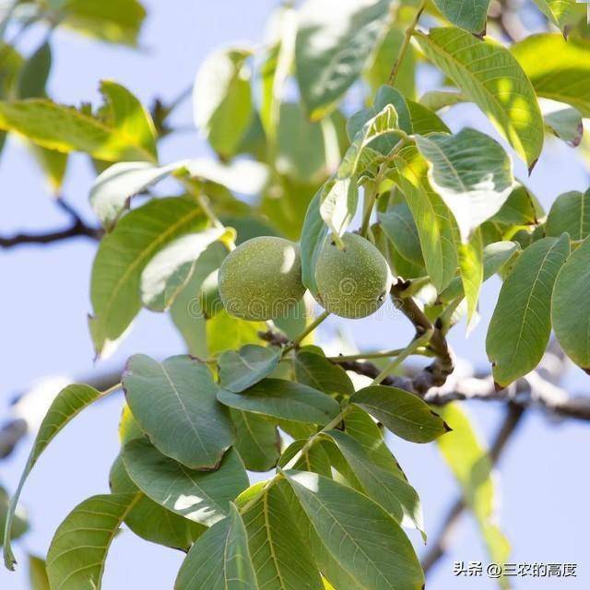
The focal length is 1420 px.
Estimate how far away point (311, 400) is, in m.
0.699
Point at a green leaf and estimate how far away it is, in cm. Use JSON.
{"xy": [474, 477], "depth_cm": 93.6}
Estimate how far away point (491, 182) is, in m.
0.594
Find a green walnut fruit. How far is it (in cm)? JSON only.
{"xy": [352, 277], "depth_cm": 65.4}
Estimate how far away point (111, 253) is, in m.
0.842
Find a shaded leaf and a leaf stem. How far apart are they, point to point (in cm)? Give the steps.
Shaded leaf: at (132, 262), depth ≈ 84.6 cm
Leaf stem: at (404, 355), depth ≈ 73.3 cm
Offset across the image ≈ 16.1 cm
Depth offset = 84.6 - 73.3 = 11.3 cm
Straight-line distance = √(offset across the image² + depth offset²) = √(16.1² + 11.3²) = 19.7 cm
